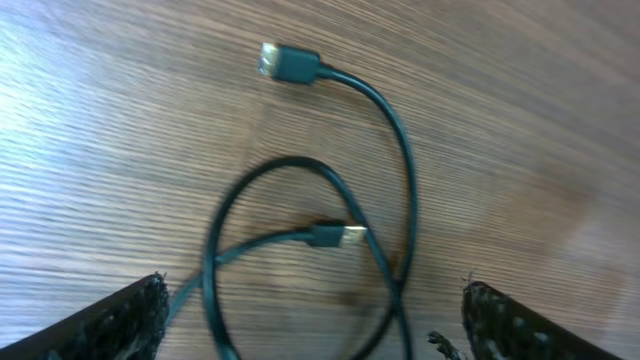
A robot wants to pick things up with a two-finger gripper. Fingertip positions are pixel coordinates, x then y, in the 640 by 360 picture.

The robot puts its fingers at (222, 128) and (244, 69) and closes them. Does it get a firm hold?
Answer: No

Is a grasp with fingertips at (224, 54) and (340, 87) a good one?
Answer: Yes

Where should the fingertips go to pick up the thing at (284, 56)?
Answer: [[280, 110], [291, 39]]

